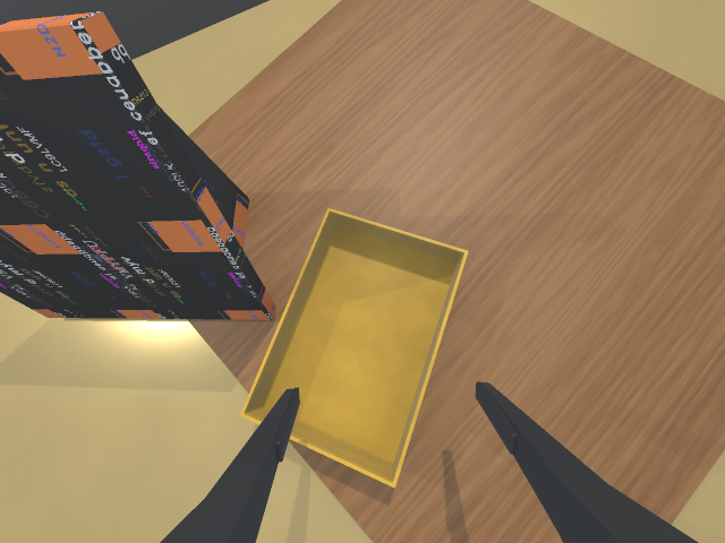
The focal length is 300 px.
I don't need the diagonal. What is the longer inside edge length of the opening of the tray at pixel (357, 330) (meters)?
0.13
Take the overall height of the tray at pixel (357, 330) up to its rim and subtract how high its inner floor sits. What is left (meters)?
0.02
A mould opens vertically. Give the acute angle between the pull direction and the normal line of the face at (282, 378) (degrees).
0
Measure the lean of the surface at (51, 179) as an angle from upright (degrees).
24
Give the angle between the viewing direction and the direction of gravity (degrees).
15
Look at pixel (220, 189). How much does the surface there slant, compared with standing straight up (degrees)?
0
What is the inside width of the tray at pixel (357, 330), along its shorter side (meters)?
0.09
